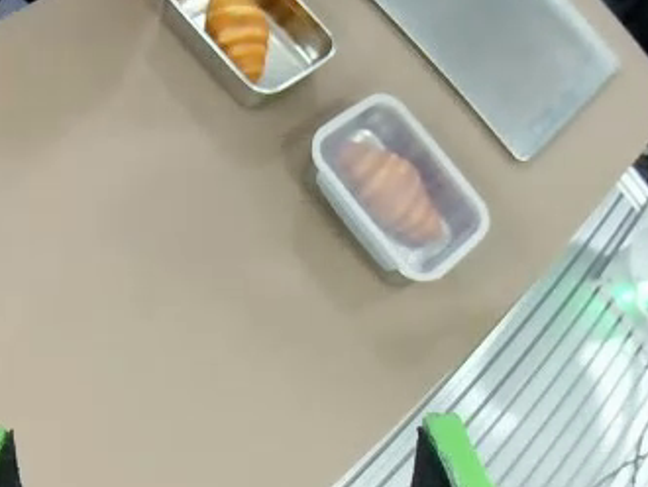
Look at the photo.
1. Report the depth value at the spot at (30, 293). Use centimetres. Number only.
61.6
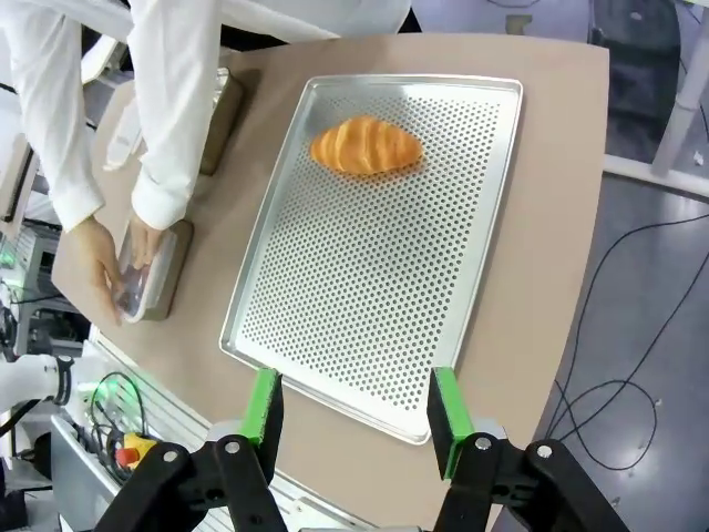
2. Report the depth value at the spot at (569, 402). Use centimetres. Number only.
106.6
